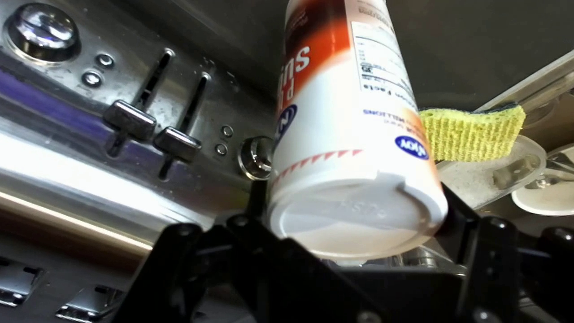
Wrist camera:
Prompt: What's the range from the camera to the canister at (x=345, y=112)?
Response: About 13.5 cm

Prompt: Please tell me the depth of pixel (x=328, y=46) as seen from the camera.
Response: About 16.7 cm

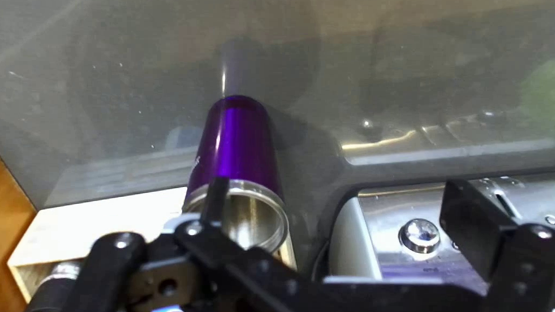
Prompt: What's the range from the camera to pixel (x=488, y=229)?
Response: About 13.1 cm

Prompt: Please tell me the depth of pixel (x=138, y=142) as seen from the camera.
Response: About 43.7 cm

